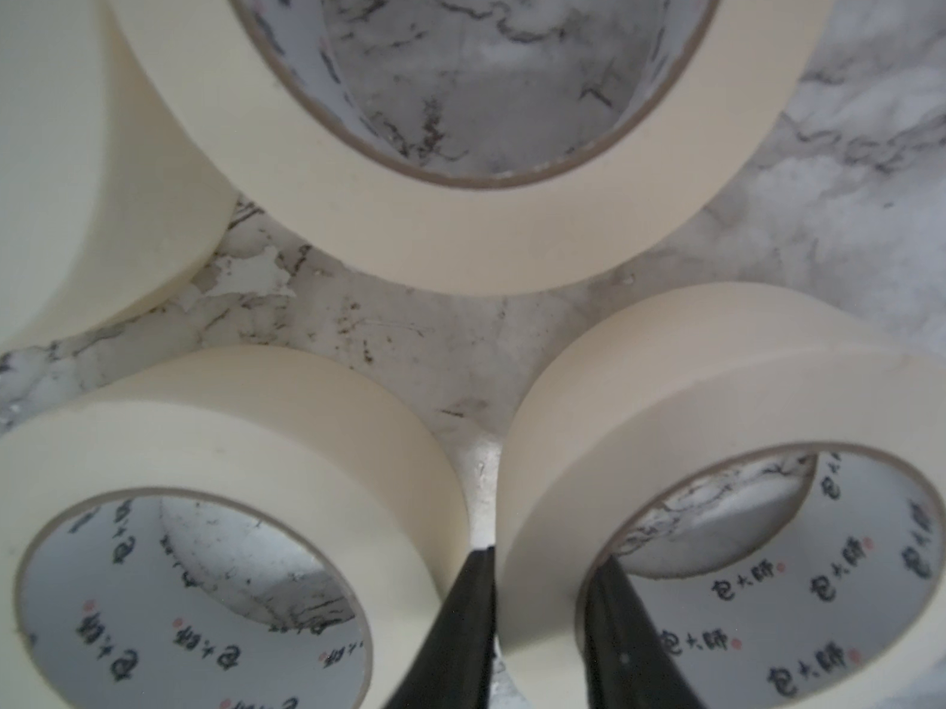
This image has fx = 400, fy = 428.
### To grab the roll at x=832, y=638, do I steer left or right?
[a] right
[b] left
a

